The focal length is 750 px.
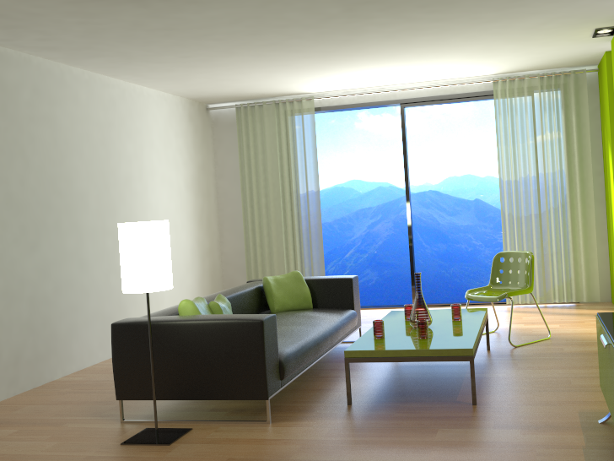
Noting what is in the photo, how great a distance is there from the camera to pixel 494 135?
47.5ft

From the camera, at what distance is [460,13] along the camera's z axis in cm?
550

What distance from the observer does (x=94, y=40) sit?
5.77 m

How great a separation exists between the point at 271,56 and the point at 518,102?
311 cm

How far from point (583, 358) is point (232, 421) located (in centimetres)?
273

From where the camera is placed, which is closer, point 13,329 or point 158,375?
point 158,375

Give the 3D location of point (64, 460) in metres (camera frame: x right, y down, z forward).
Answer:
(-1.29, 1.22, 4.10)

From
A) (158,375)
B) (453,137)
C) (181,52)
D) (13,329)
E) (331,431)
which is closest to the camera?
(331,431)

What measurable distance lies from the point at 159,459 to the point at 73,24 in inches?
120

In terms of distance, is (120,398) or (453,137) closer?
(120,398)

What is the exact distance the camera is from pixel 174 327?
461cm

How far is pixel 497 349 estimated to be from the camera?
6.13 metres

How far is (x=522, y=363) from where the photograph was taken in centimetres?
554

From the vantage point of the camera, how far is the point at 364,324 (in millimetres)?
7892

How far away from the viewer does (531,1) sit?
524 cm

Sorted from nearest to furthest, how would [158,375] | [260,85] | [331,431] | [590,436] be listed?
1. [590,436]
2. [331,431]
3. [158,375]
4. [260,85]

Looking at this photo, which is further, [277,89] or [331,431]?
[277,89]

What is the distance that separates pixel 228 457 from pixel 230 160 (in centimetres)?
591

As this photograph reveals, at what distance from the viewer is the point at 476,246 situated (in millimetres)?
14696

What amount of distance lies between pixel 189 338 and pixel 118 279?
113 inches

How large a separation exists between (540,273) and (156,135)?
14.7ft

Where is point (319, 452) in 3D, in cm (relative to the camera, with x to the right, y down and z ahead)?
(6, 114, 388)

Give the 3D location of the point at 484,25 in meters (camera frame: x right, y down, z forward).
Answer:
(1.43, -1.65, 5.92)
